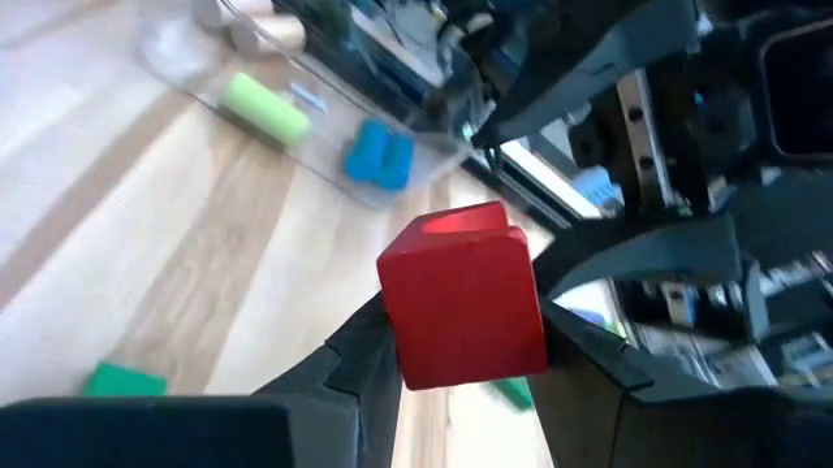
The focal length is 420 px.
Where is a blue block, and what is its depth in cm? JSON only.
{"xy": [362, 164], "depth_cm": 36.2}
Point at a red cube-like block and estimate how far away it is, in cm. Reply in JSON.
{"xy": [456, 267], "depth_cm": 8.2}
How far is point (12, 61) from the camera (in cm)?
23.4
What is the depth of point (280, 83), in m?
0.377
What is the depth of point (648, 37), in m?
0.130
